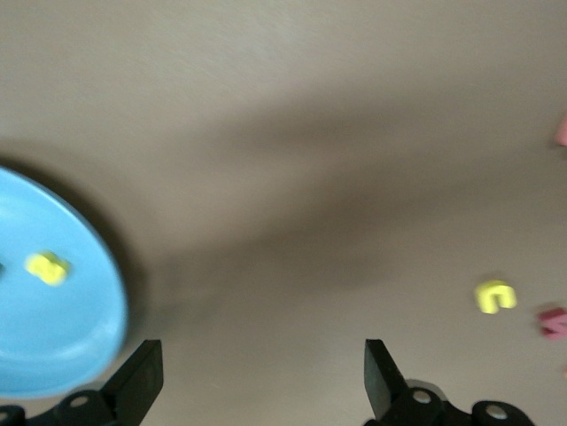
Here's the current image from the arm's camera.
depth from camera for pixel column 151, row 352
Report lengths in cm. The camera is 13.7 centimetres from pixel column 151, row 352.
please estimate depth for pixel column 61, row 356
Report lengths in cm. 27.7 centimetres, roughly.
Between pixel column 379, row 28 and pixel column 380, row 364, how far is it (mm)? Somewhere around 184 millimetres.
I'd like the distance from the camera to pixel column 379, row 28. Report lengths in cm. 20.3 centimetres from the camera.
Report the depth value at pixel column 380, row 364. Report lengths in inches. That's 5.0 inches.
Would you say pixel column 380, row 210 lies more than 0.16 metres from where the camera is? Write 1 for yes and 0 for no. 1
